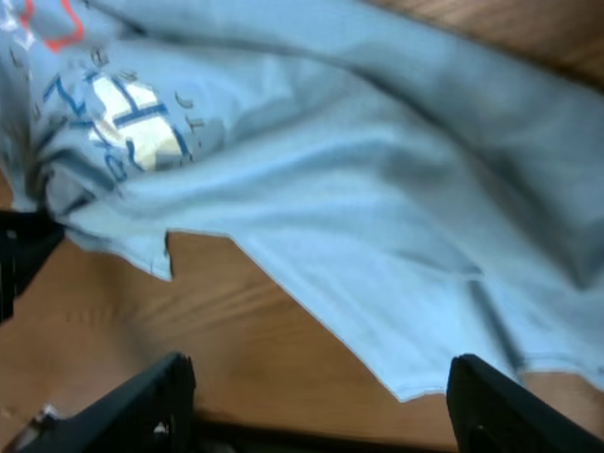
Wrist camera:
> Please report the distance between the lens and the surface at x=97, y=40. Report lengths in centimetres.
26.6 centimetres
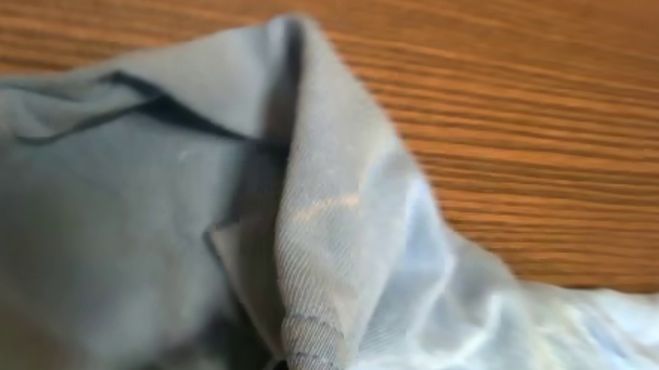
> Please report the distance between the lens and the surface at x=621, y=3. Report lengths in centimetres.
19.3 centimetres
